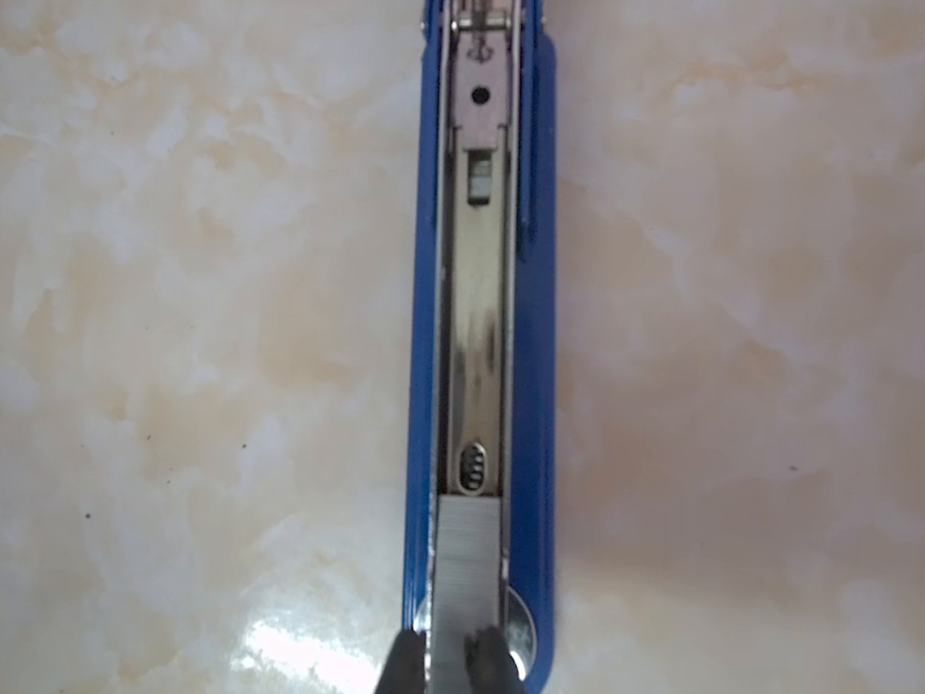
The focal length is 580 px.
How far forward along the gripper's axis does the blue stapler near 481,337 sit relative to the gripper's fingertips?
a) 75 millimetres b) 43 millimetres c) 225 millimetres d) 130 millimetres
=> b
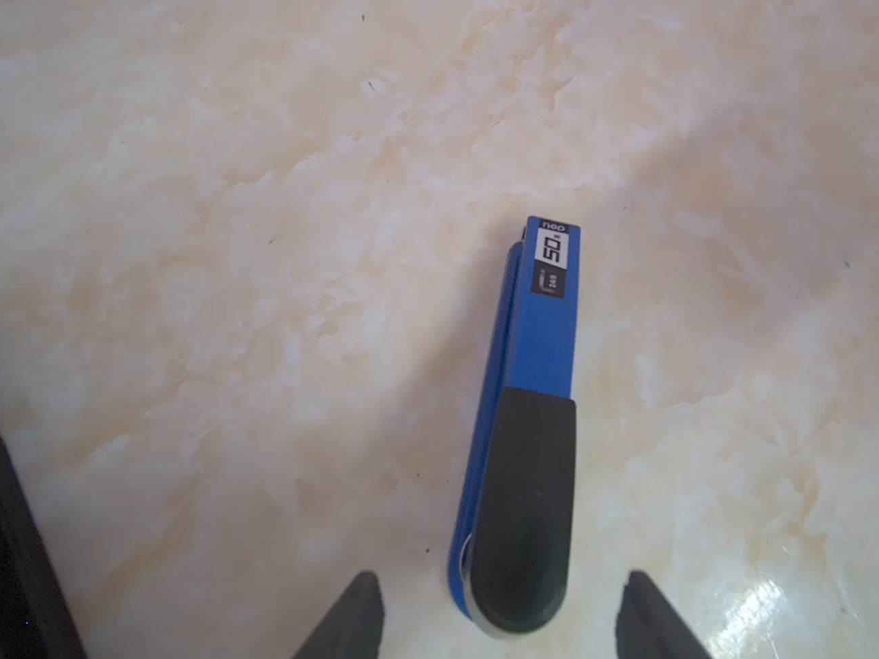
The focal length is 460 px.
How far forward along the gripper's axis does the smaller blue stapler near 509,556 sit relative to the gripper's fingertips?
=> 25 millimetres
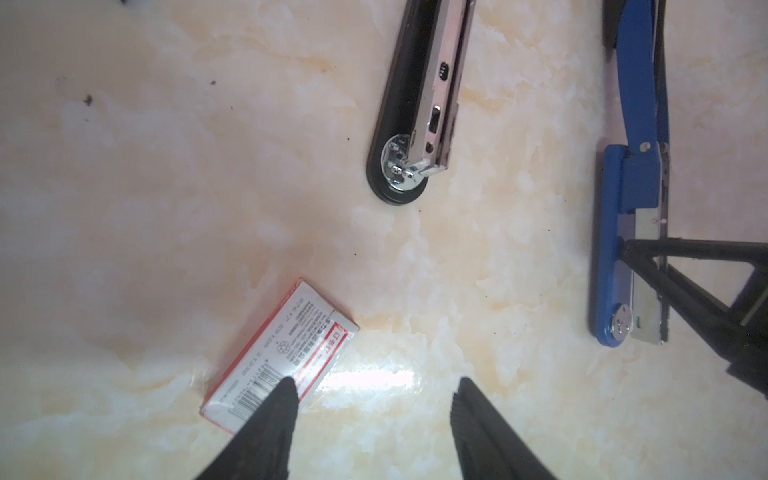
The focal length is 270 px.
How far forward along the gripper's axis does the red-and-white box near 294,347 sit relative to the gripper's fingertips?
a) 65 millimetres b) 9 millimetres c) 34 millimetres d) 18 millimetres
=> c
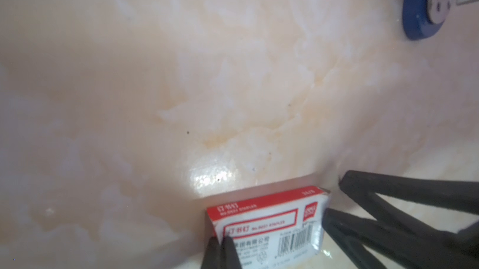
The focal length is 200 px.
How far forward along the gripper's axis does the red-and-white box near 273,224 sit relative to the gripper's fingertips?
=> 10 millimetres
